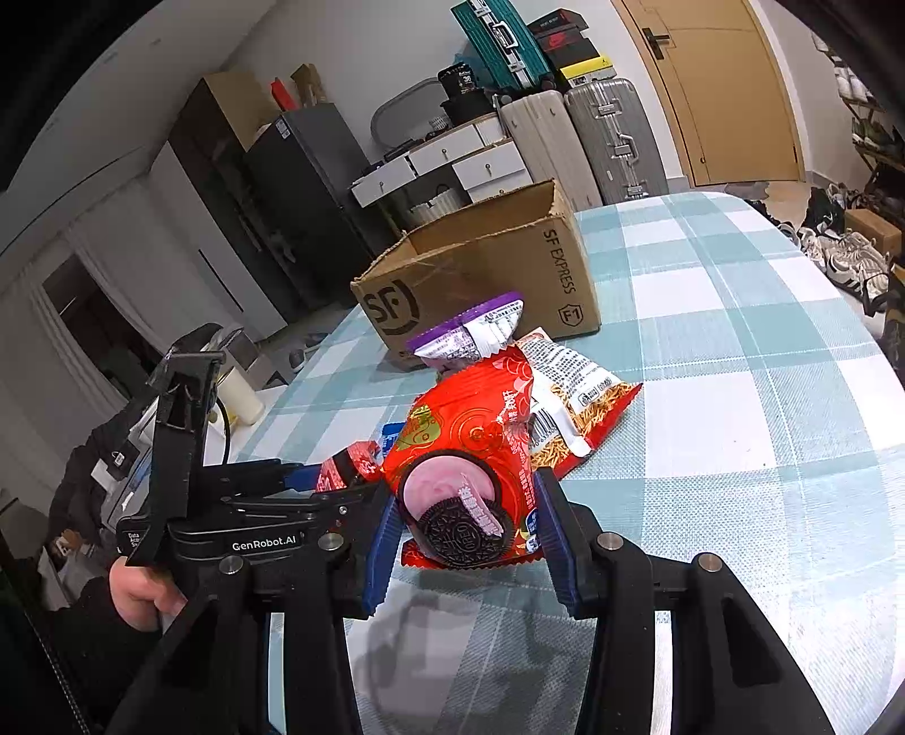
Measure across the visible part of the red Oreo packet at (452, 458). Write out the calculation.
Physical size ≈ 4.7 cm
Edges: (384, 461), (529, 455)
Size in pixels = √((529 - 384)² + (461 - 455)²) = 145 px
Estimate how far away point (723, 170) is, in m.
1.506
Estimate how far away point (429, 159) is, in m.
1.680
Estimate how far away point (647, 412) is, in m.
0.207
